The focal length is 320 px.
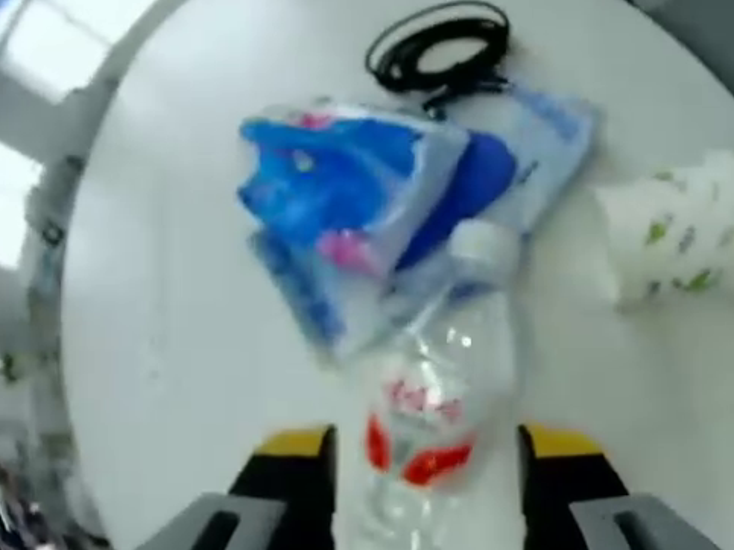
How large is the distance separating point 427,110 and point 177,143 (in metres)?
0.360

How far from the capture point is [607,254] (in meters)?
0.138

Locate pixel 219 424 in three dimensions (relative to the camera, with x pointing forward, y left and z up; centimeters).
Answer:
(22.3, 12.5, -11.7)

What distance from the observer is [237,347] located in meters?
0.227

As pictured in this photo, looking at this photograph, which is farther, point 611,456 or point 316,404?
point 316,404

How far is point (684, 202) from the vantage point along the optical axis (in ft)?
0.251

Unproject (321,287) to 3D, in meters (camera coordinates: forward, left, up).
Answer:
(0.189, 0.027, -0.007)

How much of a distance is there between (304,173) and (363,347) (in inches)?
4.10

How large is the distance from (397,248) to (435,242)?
0.083 feet

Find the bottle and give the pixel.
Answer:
[426, 438]

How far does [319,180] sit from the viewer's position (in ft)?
0.564

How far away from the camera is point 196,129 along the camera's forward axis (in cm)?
34.7

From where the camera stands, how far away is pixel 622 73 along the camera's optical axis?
0.149 meters

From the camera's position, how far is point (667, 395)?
0.345 ft

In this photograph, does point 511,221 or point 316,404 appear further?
point 316,404

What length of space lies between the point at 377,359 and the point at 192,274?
20.1 centimetres

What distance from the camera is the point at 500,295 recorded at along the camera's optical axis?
0.159 m
